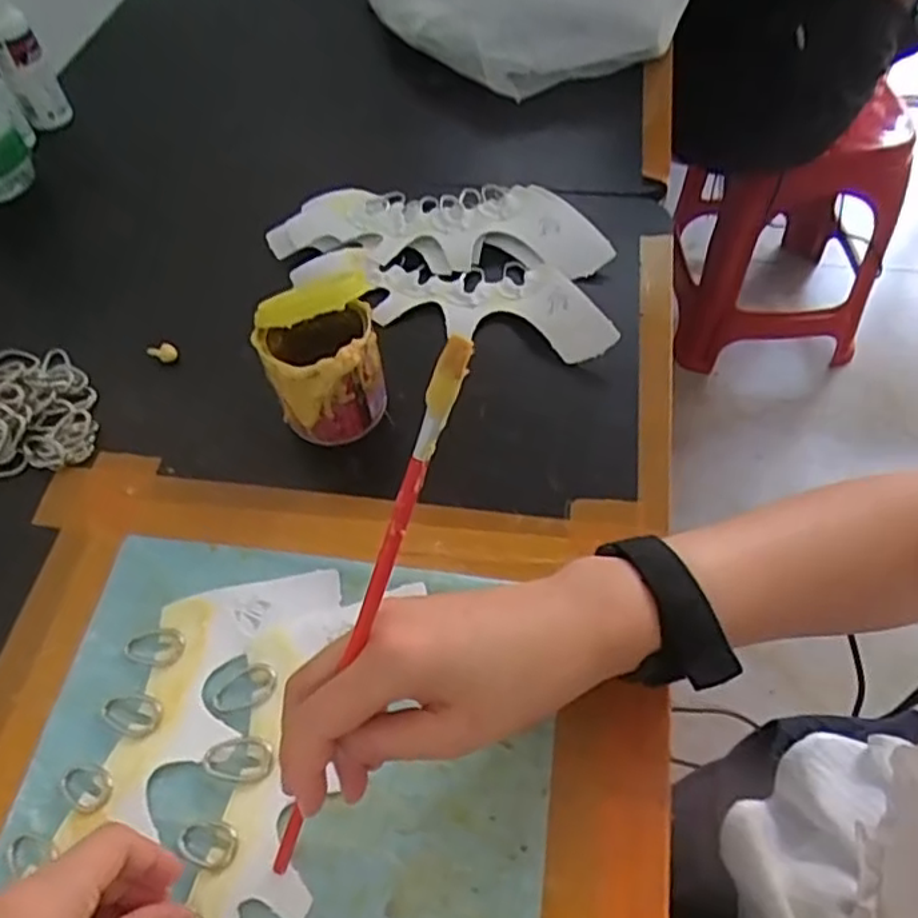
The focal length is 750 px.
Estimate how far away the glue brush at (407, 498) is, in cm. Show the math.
Edge pixels: (461, 337), (274, 863)
Real span across the view ≈ 21.3 cm
Apparent span = √((461 - 274)² + (863 - 337)²) = 558 px
Depth = focal length · real span / apparent span = 750 · 21.3 / 558 = 28.6 cm
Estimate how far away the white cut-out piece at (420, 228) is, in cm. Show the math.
Edge pixels: (265, 235), (612, 246)
Real span across the view ≈ 26.1 cm
Apparent span = √((612 - 265)² + (246 - 235)²) = 347 px
Depth = focal length · real span / apparent span = 750 · 26.1 / 347 = 56.4 cm
